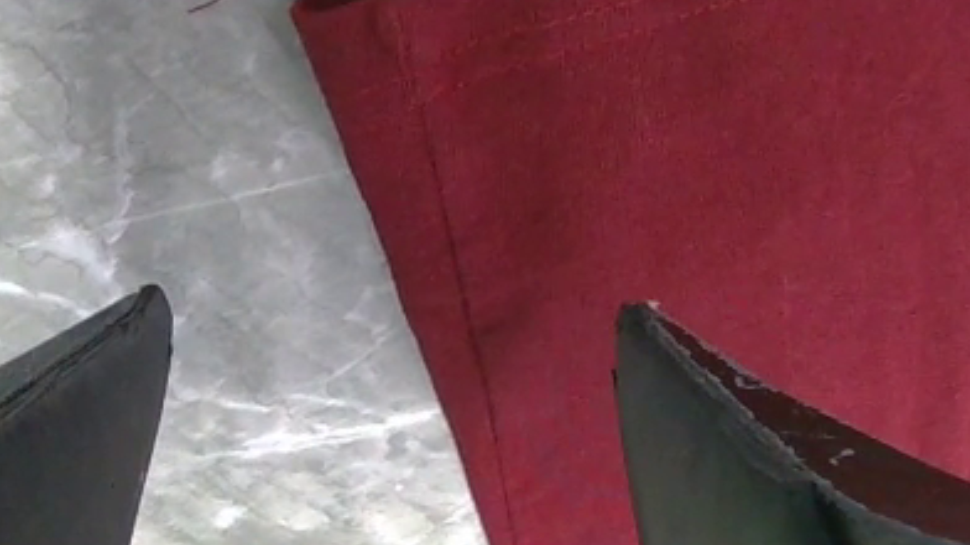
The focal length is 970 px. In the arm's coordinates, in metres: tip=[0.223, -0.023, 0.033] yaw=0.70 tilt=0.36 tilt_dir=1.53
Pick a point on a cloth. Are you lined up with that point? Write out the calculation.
Cloth: pixel (857, 95)
Spot straight below the gripper: (357, 218)
Gap right in the image ≈ 0.092 m
Gap up in the image ≈ 0.017 m
Image right, in the arm's axes = (cos(yaw), sin(yaw)) = (cos(0.70), sin(0.70)) = (0.765, 0.644)
Image up, in the arm's axes = (-sin(yaw), cos(yaw)) = (-0.644, 0.765)
Move = gap right * image right + gap up * image up = 0.092 * (0.765, 0.644) + 0.017 * (-0.644, 0.765) = (0.059, 0.072) m
New position = tip + move = (0.223, -0.023) + (0.059, 0.072) = (0.282, 0.049) m
Distance to move = sqrt(0.059^2 + 0.072^2) = 0.093 m
Lined up (within 0.02 m)? 0.093 >= 0.02, so no
